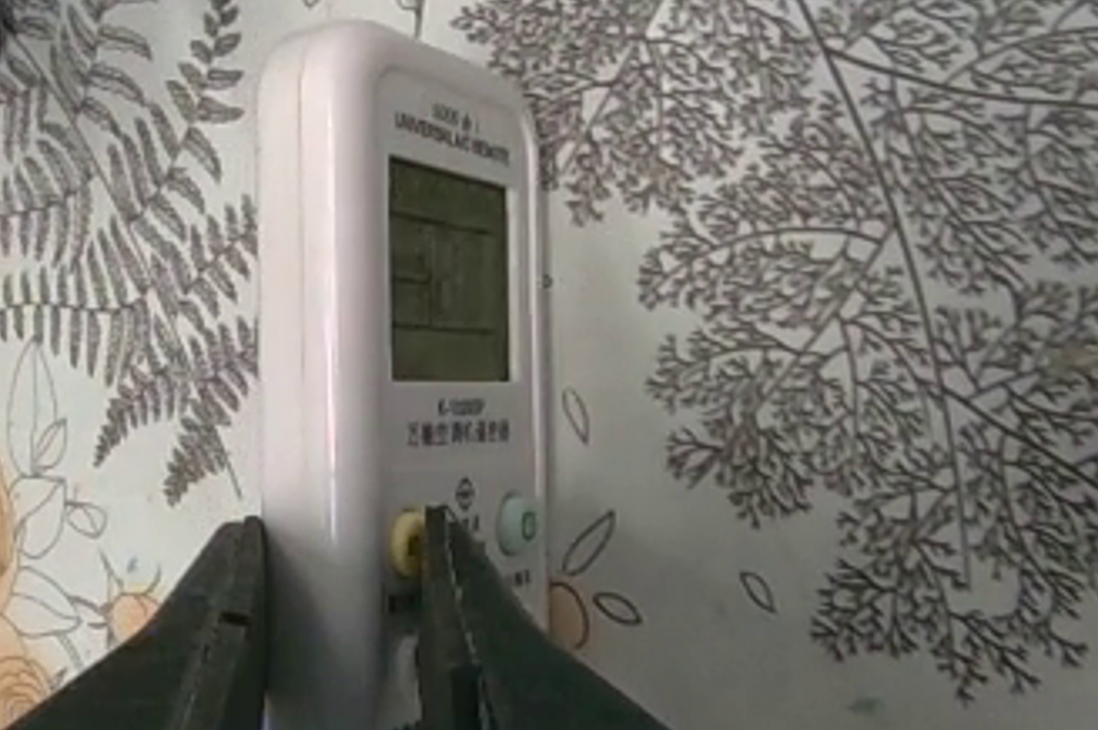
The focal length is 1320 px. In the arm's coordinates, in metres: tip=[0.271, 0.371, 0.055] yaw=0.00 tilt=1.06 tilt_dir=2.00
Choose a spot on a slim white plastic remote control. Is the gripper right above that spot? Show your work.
Slim white plastic remote control: pixel (413, 269)
Where the gripper would land: (350, 552)
Gap right in the image ~ 0.006 m
Gap up in the image ~ 0.032 m
Image right, in the arm's axes = (cos(yaw), sin(yaw)) = (cos(0.00), sin(0.00)) = (1.000, 0.000)
Image up, in the arm's axes = (-sin(yaw), cos(yaw)) = (0.000, 1.000)
Move = gap right * image right + gap up * image up = 0.006 * (1.000, 0.000) + 0.032 * (0.000, 1.000) = (0.006, 0.032) m
New position = tip + move = (0.271, 0.371) + (0.006, 0.032) = (0.277, 0.403) m
Length of the move = sqrt(0.006**2 + 0.032**2) = 0.033 m
Lined up (within 0.02 m)? 0.033 >= 0.02, so no
